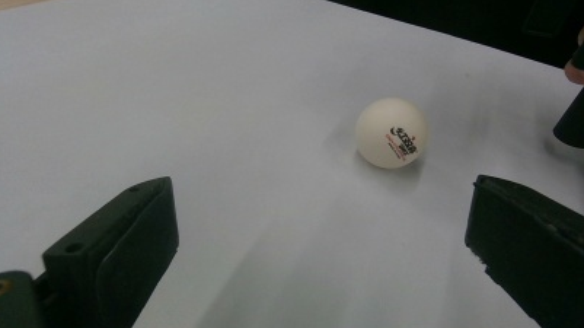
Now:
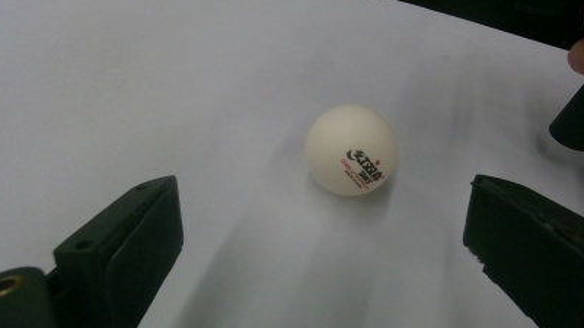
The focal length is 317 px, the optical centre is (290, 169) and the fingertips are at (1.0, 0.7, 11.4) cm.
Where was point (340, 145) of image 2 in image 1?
[385, 124]
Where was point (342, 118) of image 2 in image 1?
[387, 106]
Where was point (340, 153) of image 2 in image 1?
[385, 130]
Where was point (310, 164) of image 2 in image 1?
[359, 141]
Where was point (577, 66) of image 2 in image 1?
[573, 79]
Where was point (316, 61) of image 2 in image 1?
[358, 72]
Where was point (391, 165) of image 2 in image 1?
[422, 144]
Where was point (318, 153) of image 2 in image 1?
[366, 131]
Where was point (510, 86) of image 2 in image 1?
[522, 99]
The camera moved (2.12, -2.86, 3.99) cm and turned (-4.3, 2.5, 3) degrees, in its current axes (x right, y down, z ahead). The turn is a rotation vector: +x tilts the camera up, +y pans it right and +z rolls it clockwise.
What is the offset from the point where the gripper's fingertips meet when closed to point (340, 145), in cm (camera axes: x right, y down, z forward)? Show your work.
Same point in image 1: (385, 124)
Lens distortion: small
Without the rotation = (385, 124) rotated by (4.3, -2.5, -3) degrees = (368, 96)
Parallax in y = 96 − 145 = -49 px
Pixels from centre = 96 − 169 = -73 px
Depth = (focal length × move down − pixels from centre × move ahead) ÷ parallax = (317 × (-2.86) − (-73) × 3.99) ÷ (-49) = (-906.62 − (-291.27)) ÷ (-49) = -615.35 ÷ (-49) = 12.6 cm
Right of the camera = (x − centre x) × depth ÷ focal length = (340 − 290) × 12.6 ÷ 317 = 2.0 cm
Down from the camera = (y − centre y) × depth ÷ focal length = (145 − 169) × 12.6 ÷ 317 = -1.0 cm
From the fingertips = (right, down, depth) − fingertips = (2.0, -1.0, 12.6) − (1.0, 0.7, 11.4) = (1.0, -1.7, 1.2) cm
Is that point where the fingertips would close? no
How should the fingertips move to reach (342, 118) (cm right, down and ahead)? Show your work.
Same point in image 1: (387, 106)
Lens distortion: small
Without the rotation = (387, 106) rotated by (4.3, -2.5, -3) degrees = (370, 77)
Parallax in y = 77 − 118 = -41 px
Pixels from centre = 77 − 169 = -92 px
Depth = (focal length × move down − pixels from centre × move ahead) ÷ parallax = (317 × (-2.86) − (-92) × 3.99) ÷ (-41) = (-906.62 − (-367.08)) ÷ (-41) = -539.54 ÷ (-41) = 13.2 cm
Right of the camera = (x − centre x) × depth ÷ focal length = (342 − 290) × 13.2 ÷ 317 = 2.2 cm
Down from the camera = (y − centre y) × depth ÷ focal length = (118 − 169) × 13.2 ÷ 317 = -2.1 cm
From the fingertips = (right, down, depth) − fingertips = (2.2, -2.1, 13.2) − (1.0, 0.7, 11.4) = (1.2, -2.8, 1.8) cm
Is that point where the fingertips would close? no
